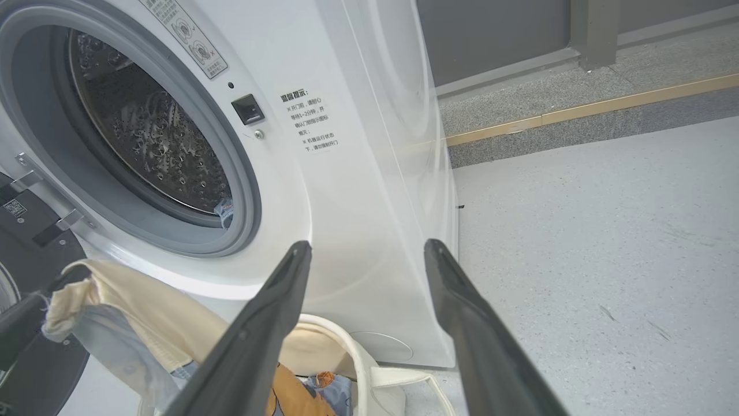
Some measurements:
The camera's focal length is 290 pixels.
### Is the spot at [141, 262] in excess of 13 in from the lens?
yes

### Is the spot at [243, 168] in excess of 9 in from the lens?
yes

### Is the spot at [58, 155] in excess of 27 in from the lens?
no

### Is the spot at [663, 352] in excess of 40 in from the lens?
no

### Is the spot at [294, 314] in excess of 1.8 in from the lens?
yes

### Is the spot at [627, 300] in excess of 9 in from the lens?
yes

